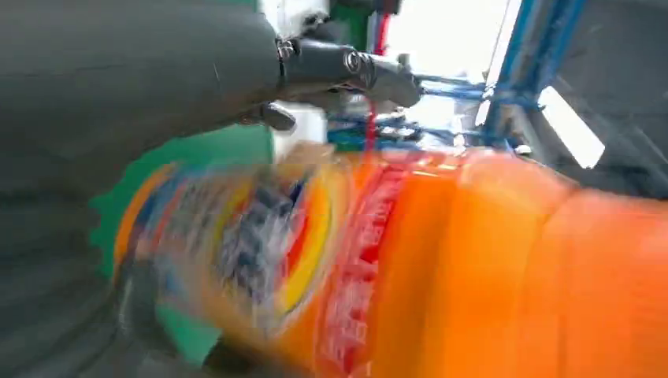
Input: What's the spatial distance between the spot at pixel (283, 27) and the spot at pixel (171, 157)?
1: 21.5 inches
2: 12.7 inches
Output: 1
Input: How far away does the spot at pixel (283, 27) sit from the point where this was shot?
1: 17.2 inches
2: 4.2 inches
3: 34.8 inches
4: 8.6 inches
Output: 3
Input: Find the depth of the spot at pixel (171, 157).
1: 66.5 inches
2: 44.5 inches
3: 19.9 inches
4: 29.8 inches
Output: 3
